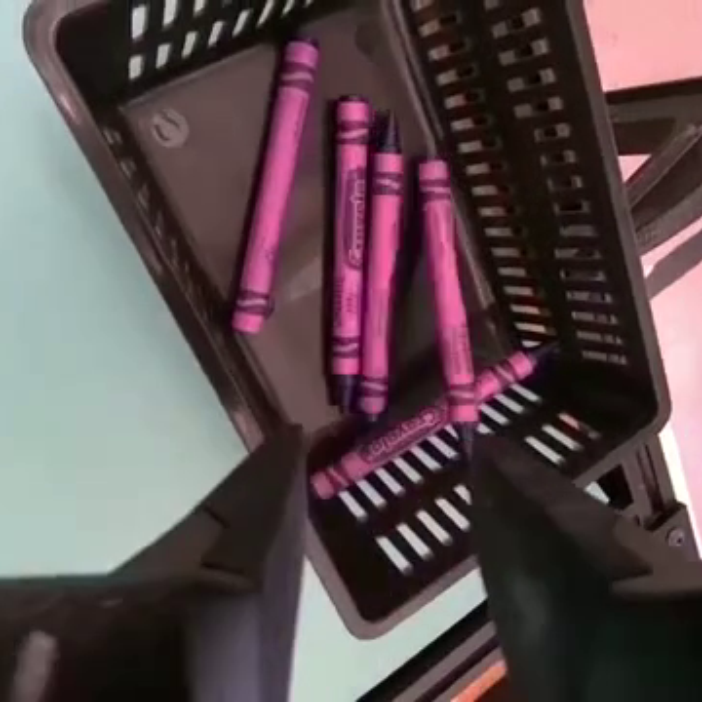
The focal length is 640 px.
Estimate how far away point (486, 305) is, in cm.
21.0
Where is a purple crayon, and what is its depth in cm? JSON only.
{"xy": [254, 303], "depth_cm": 16.6}
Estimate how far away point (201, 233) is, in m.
0.168
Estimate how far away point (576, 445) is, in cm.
17.9
